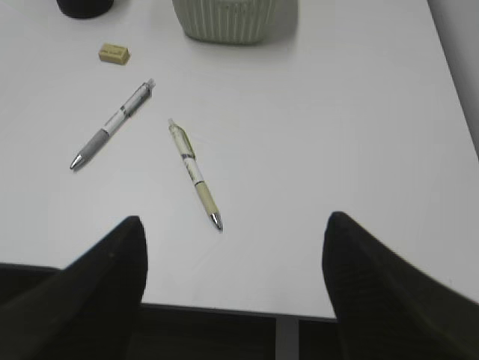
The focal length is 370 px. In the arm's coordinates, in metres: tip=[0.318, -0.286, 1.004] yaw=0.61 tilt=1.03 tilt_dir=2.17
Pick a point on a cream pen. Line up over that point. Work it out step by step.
Cream pen: at (194, 173)
Spot straight below the gripper: (229, 350)
Offset right in the picture ≈ -0.036 m
Offset up in the picture ≈ 0.164 m
Picture right, in the arm's axes = (cos(yaw), sin(yaw)) = (cos(0.61), sin(0.61)) = (0.820, 0.573)
Picture up, in the arm's axes = (-sin(yaw), cos(yaw)) = (-0.573, 0.820)
Move = offset right × picture right + offset up × picture up = -0.036 × (0.820, 0.573) + 0.164 × (-0.573, 0.820) = (-0.123, 0.114) m
Target = tip + move = (0.318, -0.286) + (-0.123, 0.114) = (0.195, -0.172) m
Length of the move = √((-0.123)² + 0.114²) = 0.168 m
Lined up to begin with (within 0.02 m)? 0.168 ≥ 0.02, so no
